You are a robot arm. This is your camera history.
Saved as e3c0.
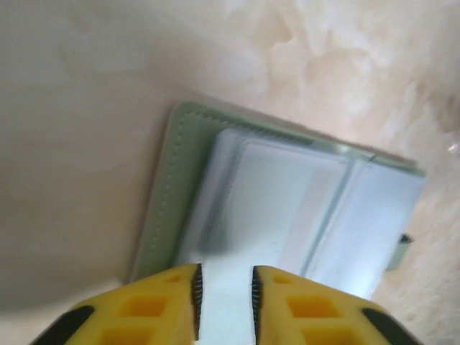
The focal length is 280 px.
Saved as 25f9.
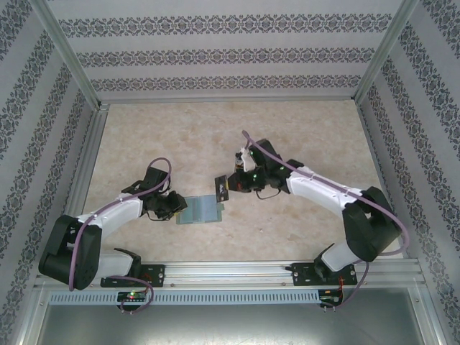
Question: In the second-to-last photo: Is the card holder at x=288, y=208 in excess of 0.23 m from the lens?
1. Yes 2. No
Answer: 2.

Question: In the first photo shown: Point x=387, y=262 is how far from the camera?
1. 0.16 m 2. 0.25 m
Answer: 1.

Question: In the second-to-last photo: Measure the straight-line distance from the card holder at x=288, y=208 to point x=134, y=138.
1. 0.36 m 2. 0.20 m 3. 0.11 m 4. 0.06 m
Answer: 4.

